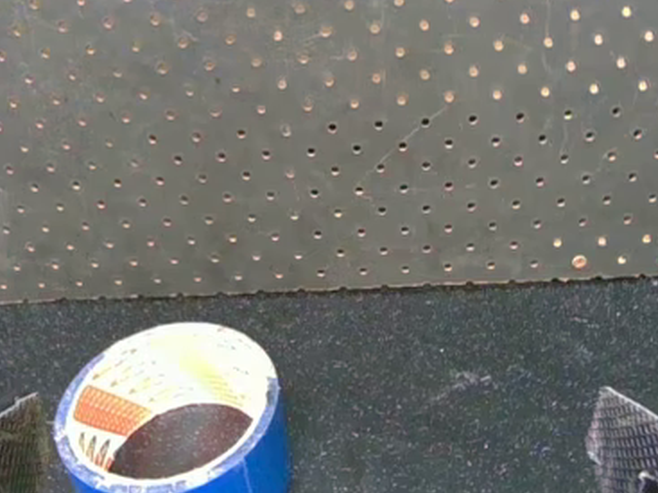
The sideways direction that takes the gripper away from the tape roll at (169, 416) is right.
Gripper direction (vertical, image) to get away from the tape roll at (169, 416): up.
